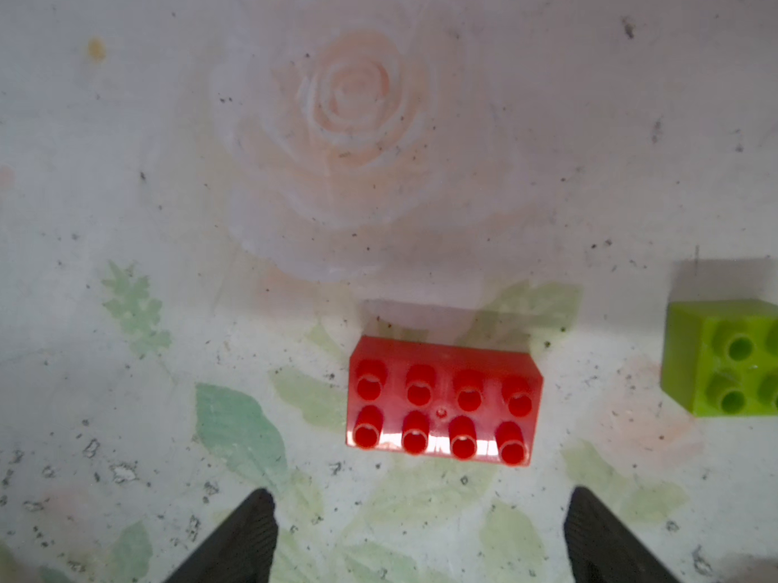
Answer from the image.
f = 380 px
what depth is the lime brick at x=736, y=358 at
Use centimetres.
11.6 centimetres
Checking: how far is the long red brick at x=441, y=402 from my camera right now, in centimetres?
12.7 centimetres
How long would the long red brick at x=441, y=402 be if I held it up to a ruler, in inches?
2.5 inches
